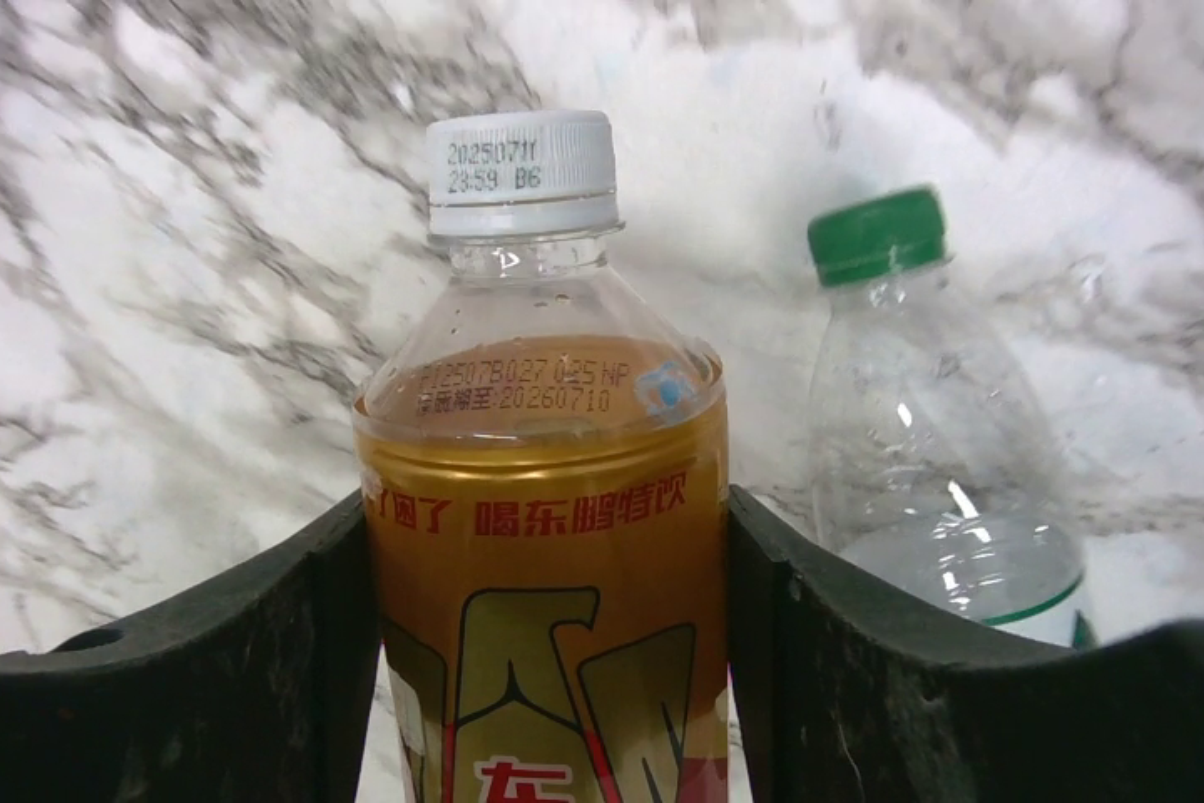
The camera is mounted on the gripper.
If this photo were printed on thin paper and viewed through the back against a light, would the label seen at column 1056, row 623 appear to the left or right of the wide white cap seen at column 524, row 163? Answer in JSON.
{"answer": "left"}
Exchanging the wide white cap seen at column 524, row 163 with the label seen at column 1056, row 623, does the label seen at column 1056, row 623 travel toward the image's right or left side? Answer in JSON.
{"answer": "left"}
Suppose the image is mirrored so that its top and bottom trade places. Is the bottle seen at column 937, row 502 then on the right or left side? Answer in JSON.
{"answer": "right"}
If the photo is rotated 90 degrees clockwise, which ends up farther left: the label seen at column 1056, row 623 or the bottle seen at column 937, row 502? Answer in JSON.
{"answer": "the label"}
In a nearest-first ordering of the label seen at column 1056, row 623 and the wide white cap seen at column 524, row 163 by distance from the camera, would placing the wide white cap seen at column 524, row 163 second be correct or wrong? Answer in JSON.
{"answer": "wrong"}
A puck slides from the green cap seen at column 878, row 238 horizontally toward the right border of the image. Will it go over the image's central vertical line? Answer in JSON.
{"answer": "no"}
